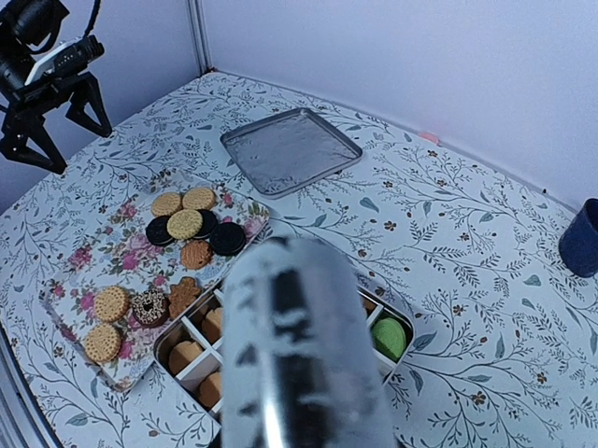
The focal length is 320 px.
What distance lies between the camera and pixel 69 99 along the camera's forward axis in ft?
1.00

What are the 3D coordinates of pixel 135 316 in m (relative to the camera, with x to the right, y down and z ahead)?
(-0.181, 0.105, 0.310)

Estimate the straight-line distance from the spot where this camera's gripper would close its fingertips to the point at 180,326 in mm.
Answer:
225

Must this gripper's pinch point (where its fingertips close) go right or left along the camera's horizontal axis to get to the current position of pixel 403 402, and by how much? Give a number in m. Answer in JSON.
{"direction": "right", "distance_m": 0.099}

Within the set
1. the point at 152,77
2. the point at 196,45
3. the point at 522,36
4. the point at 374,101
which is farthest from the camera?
the point at 196,45

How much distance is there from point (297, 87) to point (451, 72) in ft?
1.16

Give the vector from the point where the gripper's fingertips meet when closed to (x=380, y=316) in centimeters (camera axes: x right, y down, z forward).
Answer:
(7.6, 3.8, 19.5)

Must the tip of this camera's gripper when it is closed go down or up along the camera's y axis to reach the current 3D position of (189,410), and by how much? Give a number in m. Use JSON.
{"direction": "down", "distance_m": 0.134}

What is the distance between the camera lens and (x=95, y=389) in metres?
0.27

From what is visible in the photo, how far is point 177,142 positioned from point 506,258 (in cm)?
57.8

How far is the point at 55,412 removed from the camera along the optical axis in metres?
0.24

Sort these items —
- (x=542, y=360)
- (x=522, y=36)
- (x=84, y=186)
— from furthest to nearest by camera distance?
(x=84, y=186) > (x=522, y=36) > (x=542, y=360)

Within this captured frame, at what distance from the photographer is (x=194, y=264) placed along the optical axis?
0.37 m

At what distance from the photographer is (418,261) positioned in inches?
14.72

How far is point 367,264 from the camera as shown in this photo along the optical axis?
373mm

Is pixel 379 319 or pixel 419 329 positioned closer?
pixel 379 319

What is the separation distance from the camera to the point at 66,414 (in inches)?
9.60

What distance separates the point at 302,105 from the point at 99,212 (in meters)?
0.43

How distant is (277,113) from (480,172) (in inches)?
15.60

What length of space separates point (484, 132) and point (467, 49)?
153 mm

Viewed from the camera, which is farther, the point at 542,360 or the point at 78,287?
the point at 78,287

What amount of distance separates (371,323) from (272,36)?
0.63 meters

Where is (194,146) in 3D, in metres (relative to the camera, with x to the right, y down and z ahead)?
(-0.189, -0.137, 0.542)

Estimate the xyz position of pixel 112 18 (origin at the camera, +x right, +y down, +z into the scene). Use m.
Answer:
(-0.421, -0.458, 0.527)

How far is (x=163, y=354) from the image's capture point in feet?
0.88

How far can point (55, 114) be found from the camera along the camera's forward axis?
53.0cm
